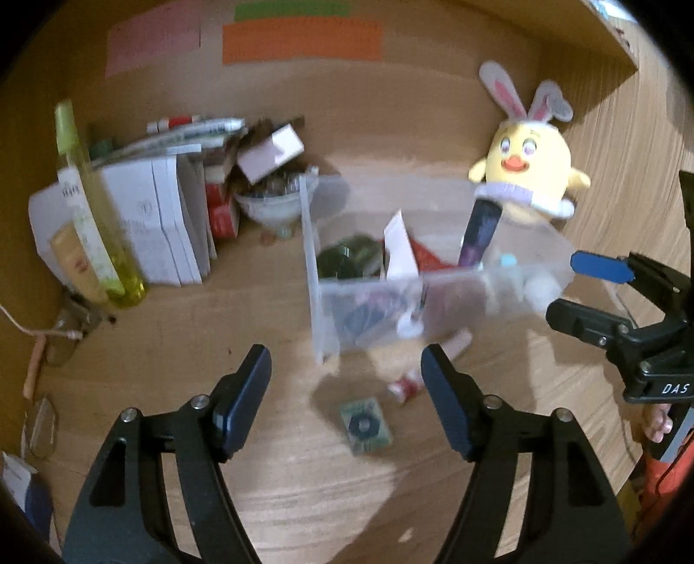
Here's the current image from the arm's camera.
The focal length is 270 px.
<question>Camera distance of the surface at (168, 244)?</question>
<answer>20.7 centimetres.</answer>
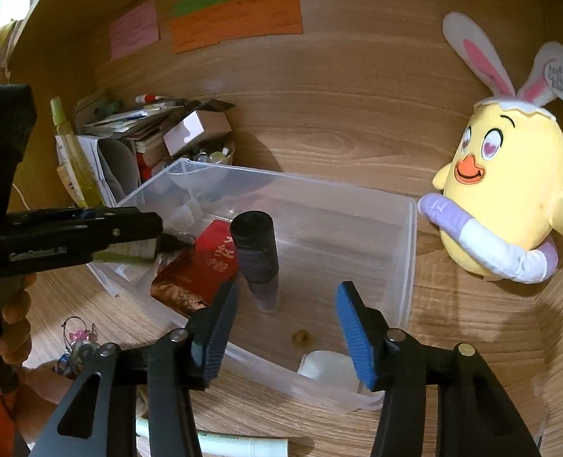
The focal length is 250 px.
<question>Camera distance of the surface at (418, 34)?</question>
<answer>18.1 centimetres.</answer>
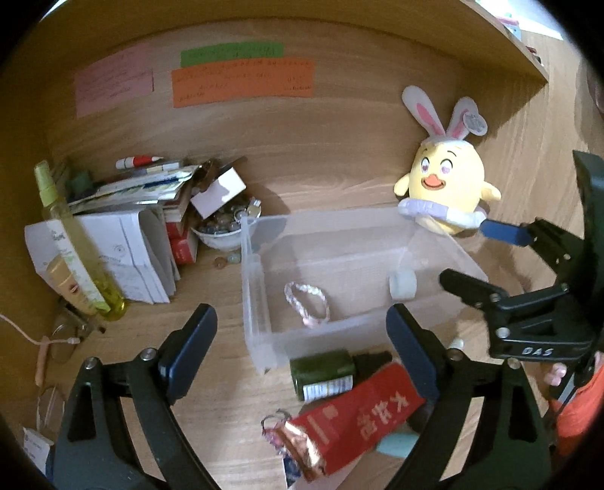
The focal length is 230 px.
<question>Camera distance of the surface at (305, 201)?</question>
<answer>41.7 centimetres.</answer>
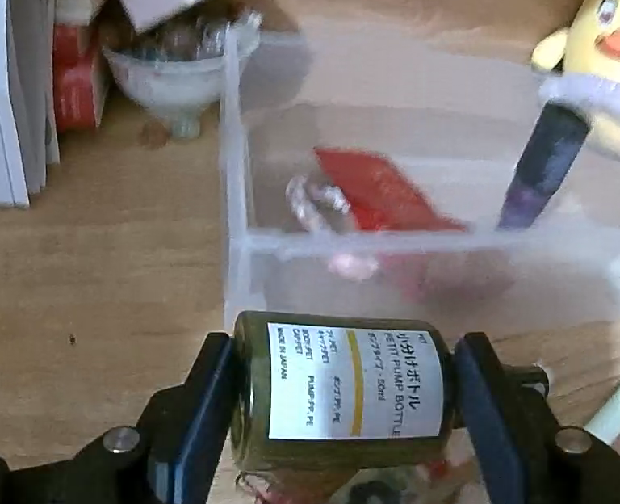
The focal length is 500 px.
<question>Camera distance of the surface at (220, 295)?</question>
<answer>22.6 centimetres.</answer>
